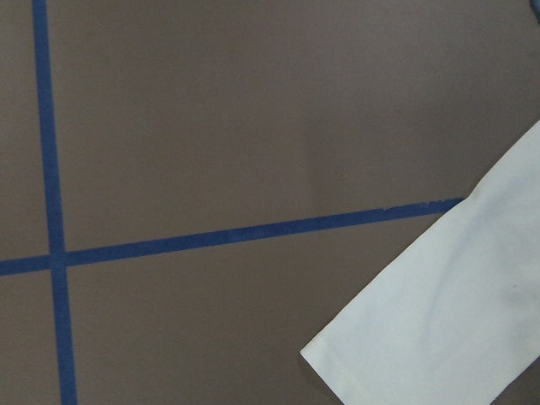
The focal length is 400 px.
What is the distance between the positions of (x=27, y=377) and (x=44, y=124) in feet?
0.555

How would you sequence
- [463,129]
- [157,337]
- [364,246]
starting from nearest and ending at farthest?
[157,337] < [364,246] < [463,129]

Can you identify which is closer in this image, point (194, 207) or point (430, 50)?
point (194, 207)

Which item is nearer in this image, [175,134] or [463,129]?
[175,134]

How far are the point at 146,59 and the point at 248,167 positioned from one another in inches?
4.28

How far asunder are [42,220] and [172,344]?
122 millimetres

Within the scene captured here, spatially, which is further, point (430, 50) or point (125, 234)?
point (430, 50)

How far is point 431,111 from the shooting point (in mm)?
313

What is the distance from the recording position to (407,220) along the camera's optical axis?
0.982 feet

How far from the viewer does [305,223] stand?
29.0 centimetres

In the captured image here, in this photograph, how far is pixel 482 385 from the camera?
288 mm

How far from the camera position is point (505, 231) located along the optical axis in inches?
12.03

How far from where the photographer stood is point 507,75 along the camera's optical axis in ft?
1.066

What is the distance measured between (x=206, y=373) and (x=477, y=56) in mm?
321

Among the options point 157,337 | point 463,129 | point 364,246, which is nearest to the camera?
point 157,337

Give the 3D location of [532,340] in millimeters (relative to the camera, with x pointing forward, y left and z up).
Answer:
(297, -197, -103)

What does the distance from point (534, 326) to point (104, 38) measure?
1.260ft

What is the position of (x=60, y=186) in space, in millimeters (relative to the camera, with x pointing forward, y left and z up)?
(273, 144, 11)

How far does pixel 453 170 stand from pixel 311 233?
0.123 m

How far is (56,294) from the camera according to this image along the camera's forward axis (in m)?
0.264

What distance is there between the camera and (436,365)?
286mm

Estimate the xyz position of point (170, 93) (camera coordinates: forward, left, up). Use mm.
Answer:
(290, 72, 79)

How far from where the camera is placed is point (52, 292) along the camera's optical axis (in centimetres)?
26.4
